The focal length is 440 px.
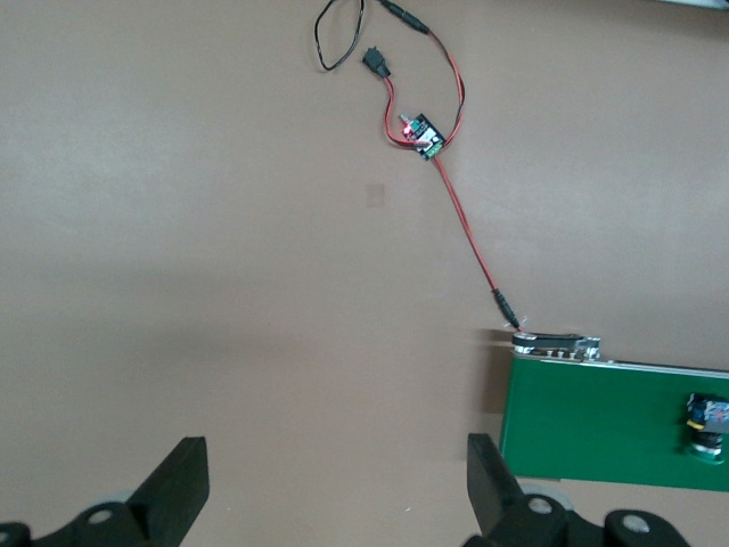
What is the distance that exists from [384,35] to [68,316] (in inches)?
21.25

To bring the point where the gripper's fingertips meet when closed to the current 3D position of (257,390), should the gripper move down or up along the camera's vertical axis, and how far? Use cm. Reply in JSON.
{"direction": "down", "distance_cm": 8.8}

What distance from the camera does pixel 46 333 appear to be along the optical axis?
0.57 m

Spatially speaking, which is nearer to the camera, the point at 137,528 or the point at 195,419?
the point at 137,528

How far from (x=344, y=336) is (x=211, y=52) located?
0.39 m

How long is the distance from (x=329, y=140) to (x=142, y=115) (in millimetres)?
234

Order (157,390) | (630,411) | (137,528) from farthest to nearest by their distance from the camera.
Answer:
(157,390), (630,411), (137,528)

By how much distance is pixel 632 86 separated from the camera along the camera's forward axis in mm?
560

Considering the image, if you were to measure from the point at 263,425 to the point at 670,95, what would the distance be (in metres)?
0.69

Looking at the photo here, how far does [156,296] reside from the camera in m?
0.57

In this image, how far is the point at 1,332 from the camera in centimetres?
56.9

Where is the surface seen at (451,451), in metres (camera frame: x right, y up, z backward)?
(0.116, -0.241, -0.613)

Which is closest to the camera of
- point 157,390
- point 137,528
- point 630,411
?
point 137,528

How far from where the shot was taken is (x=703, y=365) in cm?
61.0

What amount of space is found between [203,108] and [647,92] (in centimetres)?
56.5

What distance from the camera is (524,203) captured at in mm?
574

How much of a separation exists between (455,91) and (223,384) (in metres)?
0.48

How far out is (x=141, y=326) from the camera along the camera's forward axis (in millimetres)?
576

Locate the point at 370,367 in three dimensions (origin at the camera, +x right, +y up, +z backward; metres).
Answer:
(0.003, -0.119, -0.594)

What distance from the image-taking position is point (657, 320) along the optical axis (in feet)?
1.97

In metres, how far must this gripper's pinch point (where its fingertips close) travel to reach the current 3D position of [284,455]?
0.49

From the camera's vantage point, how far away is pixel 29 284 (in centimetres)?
56.4

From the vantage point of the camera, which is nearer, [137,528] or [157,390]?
[137,528]

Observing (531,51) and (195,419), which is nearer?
(531,51)

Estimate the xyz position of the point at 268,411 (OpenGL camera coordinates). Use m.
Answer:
(-0.135, -0.180, -0.596)

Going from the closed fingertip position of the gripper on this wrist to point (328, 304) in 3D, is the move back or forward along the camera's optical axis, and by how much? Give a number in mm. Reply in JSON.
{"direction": "forward", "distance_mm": 418}

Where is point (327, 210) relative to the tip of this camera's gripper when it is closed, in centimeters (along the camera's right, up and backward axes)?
(-4.2, 15.0, -40.3)
